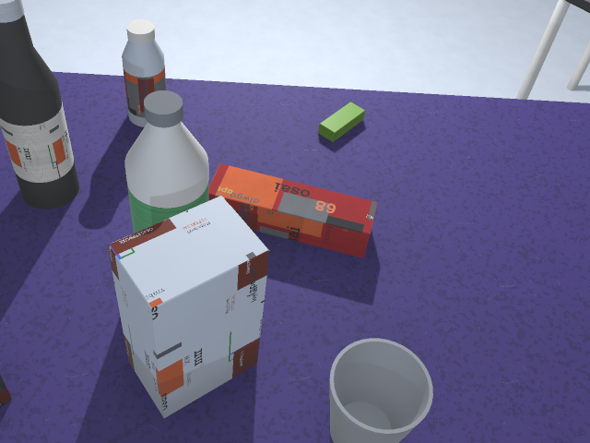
* **which farther the block at (341,122) vs the box at (296,209):** block
* **the bottle at (142,67) depth (from camera) (centimetres):** 73
* **the cup at (377,392) depth from viewpoint (centimetres):** 56
* **depth of the point at (420,89) (centimetres):** 196
